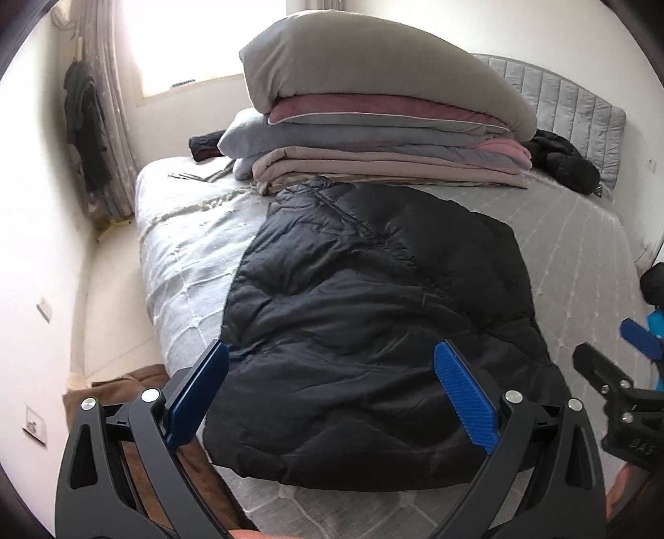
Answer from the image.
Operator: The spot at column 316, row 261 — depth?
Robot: Around 0.241 meters.
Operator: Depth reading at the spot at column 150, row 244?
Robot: The camera is 0.485 meters from the spot at column 150, row 244.
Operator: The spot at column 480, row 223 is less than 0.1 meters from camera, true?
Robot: No.
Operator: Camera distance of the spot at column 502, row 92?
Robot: Around 0.495 meters.
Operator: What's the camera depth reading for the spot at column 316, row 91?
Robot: Somewhere near 0.479 meters.
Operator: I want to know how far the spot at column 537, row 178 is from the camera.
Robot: It's about 0.770 meters away.
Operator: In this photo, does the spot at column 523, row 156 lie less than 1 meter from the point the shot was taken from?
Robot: Yes.
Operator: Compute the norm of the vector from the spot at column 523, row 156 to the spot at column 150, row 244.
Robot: Roughly 1.123 meters.
